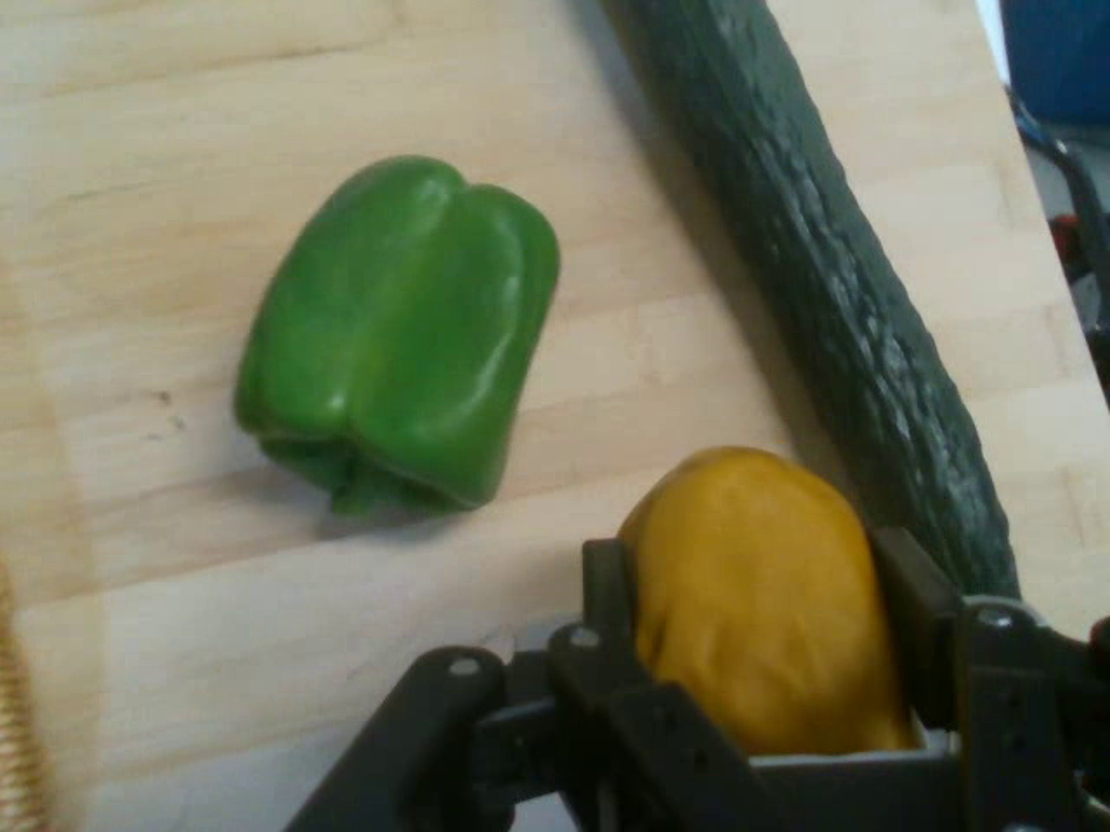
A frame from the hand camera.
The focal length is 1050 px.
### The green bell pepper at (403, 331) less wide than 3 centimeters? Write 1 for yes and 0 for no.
0

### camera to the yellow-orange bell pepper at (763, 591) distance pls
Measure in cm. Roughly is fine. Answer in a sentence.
The depth of the yellow-orange bell pepper at (763, 591) is 17 centimeters.

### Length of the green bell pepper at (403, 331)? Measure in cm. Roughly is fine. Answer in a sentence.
End to end, the green bell pepper at (403, 331) spans about 9 centimeters.

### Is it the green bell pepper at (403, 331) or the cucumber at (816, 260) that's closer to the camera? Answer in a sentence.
In the comparison between the green bell pepper at (403, 331) and the cucumber at (816, 260), the closer to the camera is the green bell pepper.

